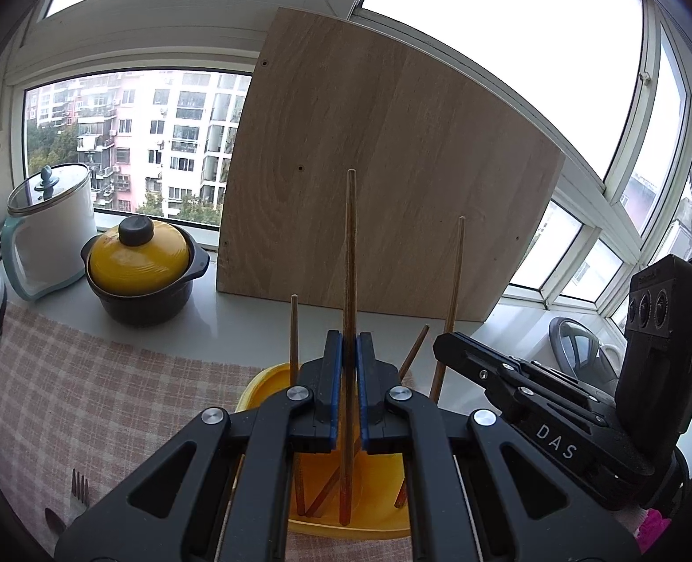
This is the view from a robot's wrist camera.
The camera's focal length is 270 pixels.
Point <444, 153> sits 33.7 centimeters from the camera.
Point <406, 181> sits 35.2 centimeters from the camera.
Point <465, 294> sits 49.8 centimeters from the camera.
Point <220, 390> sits 27.3 centimeters from the camera.
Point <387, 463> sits 20.0 centimeters from the camera.
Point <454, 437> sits 6.4 centimeters from the camera.
